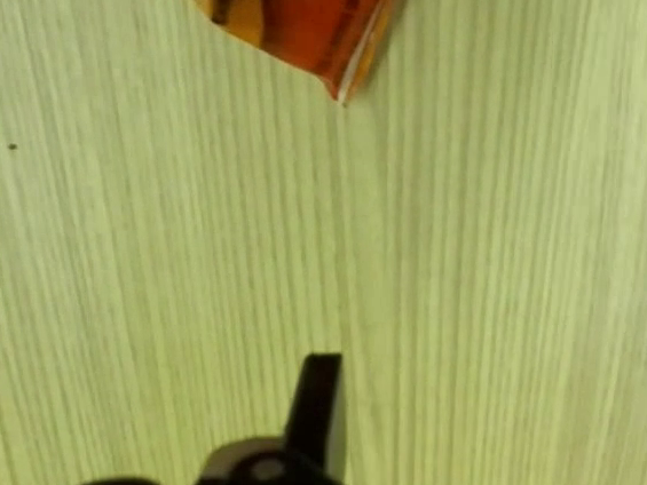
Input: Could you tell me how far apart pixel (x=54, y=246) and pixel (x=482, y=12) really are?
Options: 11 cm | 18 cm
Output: 18 cm
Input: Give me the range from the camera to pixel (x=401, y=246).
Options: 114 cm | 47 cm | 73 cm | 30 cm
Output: 30 cm
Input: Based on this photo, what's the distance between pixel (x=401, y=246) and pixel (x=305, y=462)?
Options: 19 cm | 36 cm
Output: 19 cm
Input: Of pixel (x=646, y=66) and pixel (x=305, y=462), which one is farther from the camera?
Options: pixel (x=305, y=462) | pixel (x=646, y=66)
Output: pixel (x=646, y=66)
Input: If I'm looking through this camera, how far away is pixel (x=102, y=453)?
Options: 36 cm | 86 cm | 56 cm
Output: 36 cm
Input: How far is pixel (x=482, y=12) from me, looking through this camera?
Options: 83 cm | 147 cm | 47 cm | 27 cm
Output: 27 cm
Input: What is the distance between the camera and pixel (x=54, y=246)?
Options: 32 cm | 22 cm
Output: 32 cm
